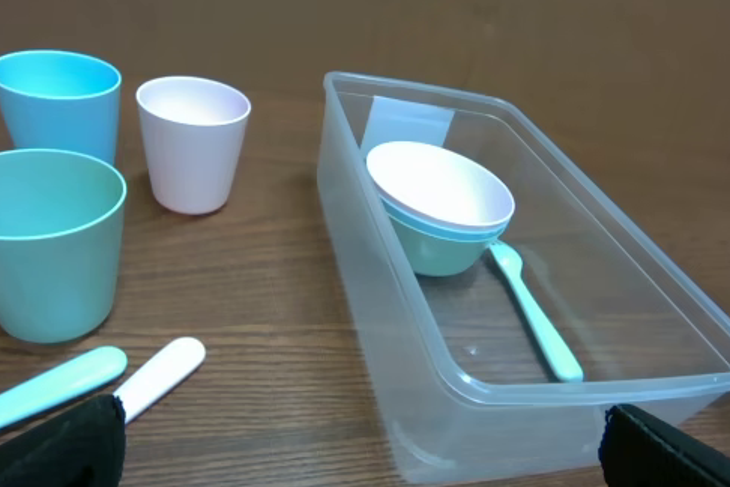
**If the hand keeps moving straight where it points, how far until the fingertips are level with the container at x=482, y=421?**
Ignoring sideways offset, the container at x=482, y=421 is ahead of the fingertips along the gripper's pointing direction by 76 millimeters.

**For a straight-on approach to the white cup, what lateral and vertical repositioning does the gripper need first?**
To center the white cup on the tool axis, the gripper moves 133 millimeters to the left and 3 millimeters up.

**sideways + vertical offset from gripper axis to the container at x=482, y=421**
The gripper is lined up with the container at x=482, y=421 once it moves 48 millimeters to the right and 79 millimeters down.

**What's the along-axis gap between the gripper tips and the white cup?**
Along the gripper's pointing direction, the white cup lies ahead of the fingertips by 308 millimeters.

